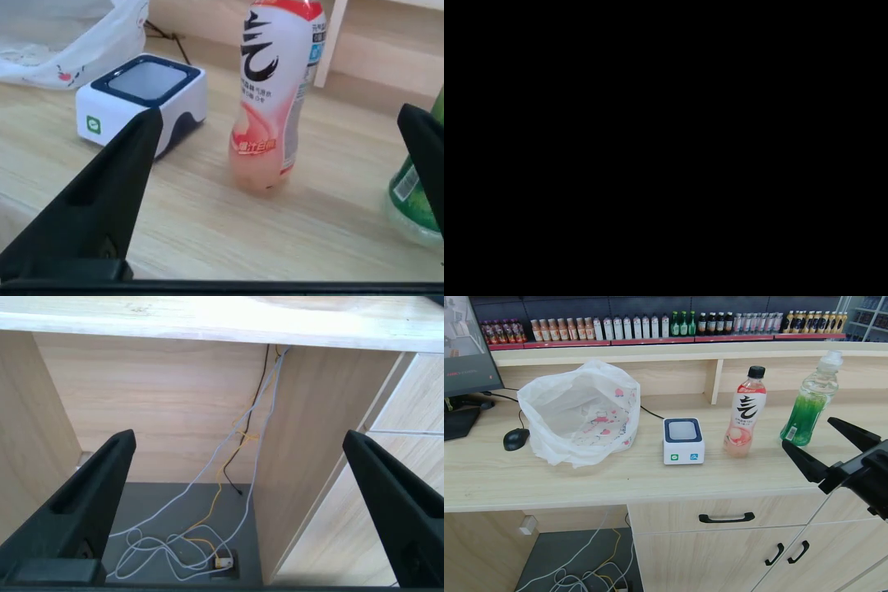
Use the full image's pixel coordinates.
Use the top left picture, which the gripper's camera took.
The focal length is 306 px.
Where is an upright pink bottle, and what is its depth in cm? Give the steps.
Pixel: (275, 100)
Edge pixels: (241, 70), (310, 80)
Apparent span = √((310 − 241)² + (80 − 70)²) = 70 px
Physical span ≈ 5.6 cm
Depth = focal length × physical span ÷ apparent span = 306 × 5.6 ÷ 70 = 24.5 cm
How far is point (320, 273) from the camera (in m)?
0.241
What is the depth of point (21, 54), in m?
0.494
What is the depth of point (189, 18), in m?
0.675
